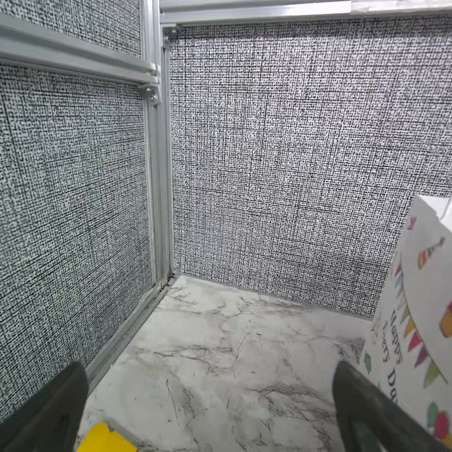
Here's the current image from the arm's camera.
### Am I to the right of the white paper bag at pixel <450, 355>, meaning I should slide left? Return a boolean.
false

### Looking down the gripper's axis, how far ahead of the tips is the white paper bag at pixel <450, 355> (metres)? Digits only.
0.027

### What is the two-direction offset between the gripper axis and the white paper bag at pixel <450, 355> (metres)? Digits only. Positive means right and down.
[0.128, 0.024]

